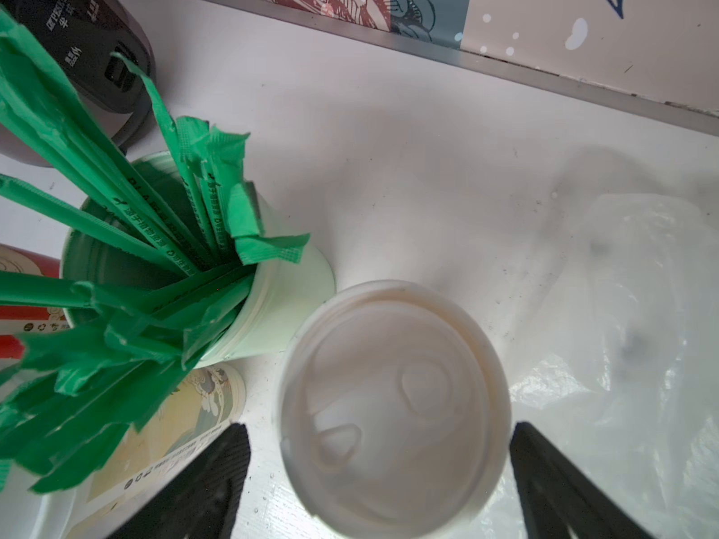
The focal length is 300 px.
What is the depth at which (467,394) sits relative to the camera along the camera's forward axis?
9.9 centimetres

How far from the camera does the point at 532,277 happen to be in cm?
27.3

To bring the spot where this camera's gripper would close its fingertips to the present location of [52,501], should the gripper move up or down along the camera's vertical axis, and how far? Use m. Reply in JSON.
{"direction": "down", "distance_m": 0.033}

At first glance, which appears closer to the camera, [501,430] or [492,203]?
[501,430]

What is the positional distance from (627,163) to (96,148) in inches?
15.98

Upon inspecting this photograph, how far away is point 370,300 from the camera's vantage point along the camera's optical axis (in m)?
0.113

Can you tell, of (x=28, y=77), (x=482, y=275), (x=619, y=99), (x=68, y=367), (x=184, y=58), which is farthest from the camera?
(x=184, y=58)

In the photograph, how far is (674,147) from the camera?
274 millimetres

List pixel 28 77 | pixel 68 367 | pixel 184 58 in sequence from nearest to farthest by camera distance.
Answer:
pixel 68 367
pixel 28 77
pixel 184 58

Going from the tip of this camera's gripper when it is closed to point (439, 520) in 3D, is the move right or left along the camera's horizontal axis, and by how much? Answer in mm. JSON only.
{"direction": "right", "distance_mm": 19}

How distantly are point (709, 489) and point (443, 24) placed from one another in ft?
1.503

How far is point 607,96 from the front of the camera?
0.998 feet

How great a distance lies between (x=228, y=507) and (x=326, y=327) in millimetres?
54

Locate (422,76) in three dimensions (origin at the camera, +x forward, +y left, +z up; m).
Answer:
(0.327, -0.071, 0.199)

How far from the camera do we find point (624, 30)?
0.268 meters

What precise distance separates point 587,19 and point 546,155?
123mm

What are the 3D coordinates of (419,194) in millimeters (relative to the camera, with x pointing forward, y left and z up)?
(304, -62, 71)

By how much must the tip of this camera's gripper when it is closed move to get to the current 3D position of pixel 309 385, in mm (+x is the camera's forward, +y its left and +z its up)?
(13, 24, 12)

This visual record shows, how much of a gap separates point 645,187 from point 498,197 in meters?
0.138

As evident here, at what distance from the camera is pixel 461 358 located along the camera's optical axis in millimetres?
102

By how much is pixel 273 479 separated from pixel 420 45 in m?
0.456

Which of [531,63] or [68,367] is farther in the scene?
[531,63]

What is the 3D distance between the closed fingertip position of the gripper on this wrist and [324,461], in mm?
23

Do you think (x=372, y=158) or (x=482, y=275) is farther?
(x=372, y=158)

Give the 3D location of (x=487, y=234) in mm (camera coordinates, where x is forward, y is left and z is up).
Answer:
(286, -126, 32)

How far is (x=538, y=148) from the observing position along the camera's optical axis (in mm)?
294

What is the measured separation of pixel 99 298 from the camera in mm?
95
